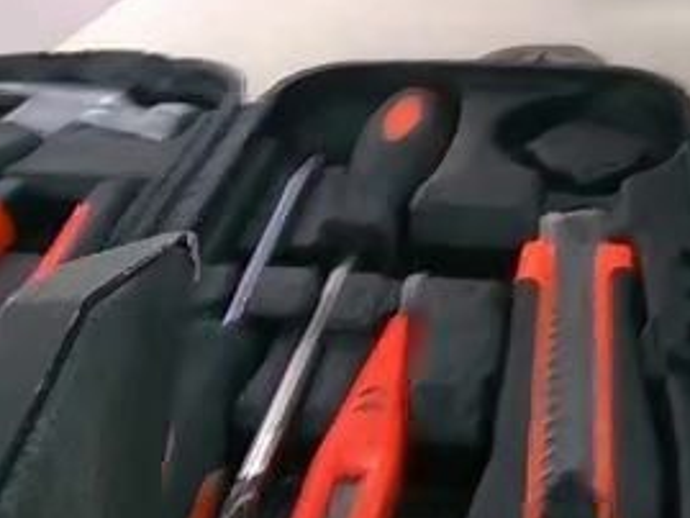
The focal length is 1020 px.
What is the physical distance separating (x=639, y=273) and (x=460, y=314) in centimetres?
4.5

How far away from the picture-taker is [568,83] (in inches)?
12.40

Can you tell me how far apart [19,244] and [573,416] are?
0.541ft

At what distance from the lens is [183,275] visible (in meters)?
0.10

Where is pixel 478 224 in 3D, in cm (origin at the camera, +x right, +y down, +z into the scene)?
(3.5, -0.9, 26.7)

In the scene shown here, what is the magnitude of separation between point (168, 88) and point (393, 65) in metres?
0.08

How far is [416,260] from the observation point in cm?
27.0

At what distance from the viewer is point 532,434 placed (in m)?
0.21

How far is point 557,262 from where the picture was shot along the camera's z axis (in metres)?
0.25

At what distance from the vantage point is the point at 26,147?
32.3cm

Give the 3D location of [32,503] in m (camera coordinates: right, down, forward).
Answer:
(-0.020, 0.016, 0.067)

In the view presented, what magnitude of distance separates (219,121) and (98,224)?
0.06 m

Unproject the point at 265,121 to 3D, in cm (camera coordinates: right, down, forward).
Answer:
(-2.5, -4.3, 31.9)

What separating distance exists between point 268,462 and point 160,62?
18.9 cm

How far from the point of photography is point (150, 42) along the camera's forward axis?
0.44m

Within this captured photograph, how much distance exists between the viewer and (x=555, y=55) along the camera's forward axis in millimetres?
386

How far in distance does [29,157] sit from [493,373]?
0.17 meters

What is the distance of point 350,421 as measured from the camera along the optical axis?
0.21m
